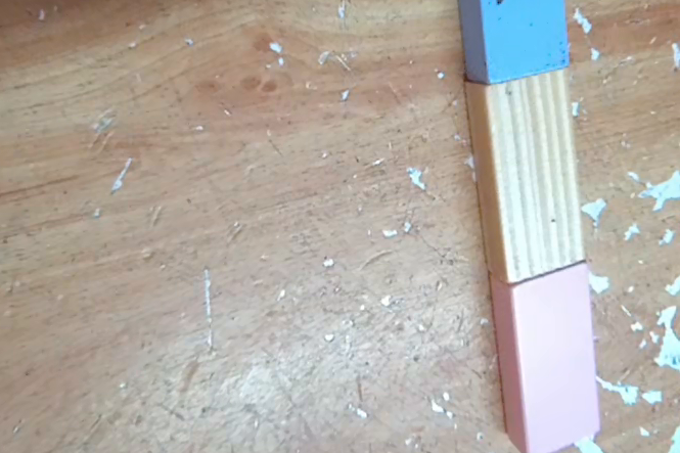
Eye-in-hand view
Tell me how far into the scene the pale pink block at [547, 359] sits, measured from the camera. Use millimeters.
Around 226 millimeters.
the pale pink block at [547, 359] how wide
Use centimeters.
Around 3.3 centimeters across.
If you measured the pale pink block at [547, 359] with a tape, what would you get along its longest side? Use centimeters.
5.8 centimeters.
